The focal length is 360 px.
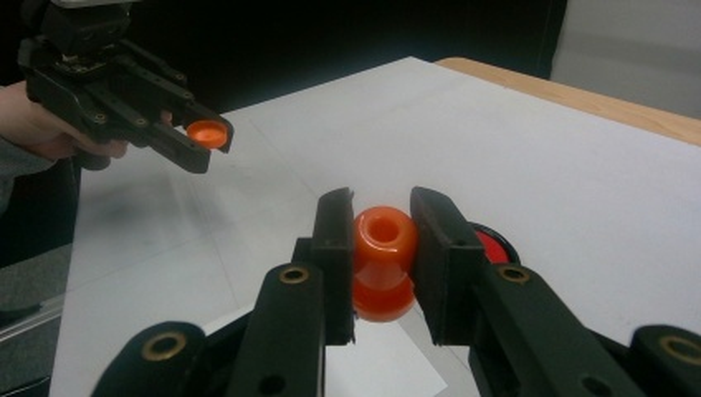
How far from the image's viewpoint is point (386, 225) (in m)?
0.096

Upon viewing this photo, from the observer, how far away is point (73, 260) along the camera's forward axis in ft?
0.942

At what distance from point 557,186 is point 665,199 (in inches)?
2.75

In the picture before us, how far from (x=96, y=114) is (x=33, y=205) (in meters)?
1.243

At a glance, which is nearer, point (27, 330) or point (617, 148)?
point (617, 148)

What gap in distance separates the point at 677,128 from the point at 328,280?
0.466 metres

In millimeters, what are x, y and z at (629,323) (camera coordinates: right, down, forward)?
(150, 66, 190)

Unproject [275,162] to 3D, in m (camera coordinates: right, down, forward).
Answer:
(-0.077, -0.038, 0.374)

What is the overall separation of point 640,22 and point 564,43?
0.885 ft

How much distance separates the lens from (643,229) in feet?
0.794

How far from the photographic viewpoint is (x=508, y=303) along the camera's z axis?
0.061 metres

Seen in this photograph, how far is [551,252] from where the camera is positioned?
0.773ft

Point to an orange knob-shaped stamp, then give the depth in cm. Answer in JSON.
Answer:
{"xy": [382, 257], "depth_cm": 9.0}

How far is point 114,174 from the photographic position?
1.279 ft

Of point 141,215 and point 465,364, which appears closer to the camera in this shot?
point 465,364

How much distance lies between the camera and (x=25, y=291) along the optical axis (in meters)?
1.213

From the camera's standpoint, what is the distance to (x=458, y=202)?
28.9cm

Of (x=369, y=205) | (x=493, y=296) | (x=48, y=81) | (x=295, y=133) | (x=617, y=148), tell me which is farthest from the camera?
(x=295, y=133)
